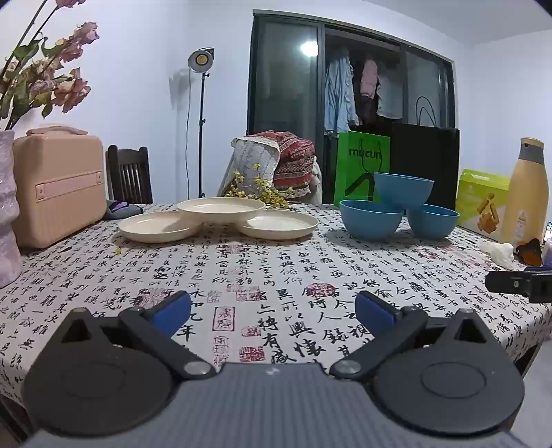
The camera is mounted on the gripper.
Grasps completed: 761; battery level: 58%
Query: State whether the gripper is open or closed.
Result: The gripper is open, with a gap between its two fingers.
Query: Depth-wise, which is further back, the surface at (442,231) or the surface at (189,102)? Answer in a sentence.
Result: It would be the surface at (189,102).
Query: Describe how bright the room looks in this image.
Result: The room looks bright and evenly lit, with pale walls.
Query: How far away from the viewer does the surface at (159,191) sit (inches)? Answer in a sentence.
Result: The camera is 63.2 inches from the surface at (159,191).
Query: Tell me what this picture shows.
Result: A black gripper is in front of a table with a patterned cover holding wooden-looking bowls, blue bowls, a pinkish case and folded fabrics, with a wardrobe of hanging clothes behind it.
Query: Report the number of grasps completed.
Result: 761 grasps
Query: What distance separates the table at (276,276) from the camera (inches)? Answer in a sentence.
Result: Its depth is about 14.3 inches.
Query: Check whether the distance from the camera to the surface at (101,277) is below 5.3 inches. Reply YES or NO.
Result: NO
